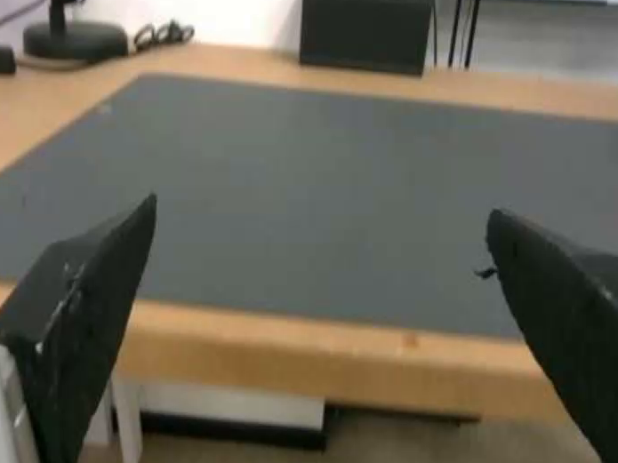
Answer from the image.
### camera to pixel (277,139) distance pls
Roughly 40.8 cm.

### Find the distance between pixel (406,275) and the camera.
I'd say 25.6 cm.

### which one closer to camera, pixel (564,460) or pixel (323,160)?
Looks like pixel (323,160).

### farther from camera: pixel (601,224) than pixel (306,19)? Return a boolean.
False

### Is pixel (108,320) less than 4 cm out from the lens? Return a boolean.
False

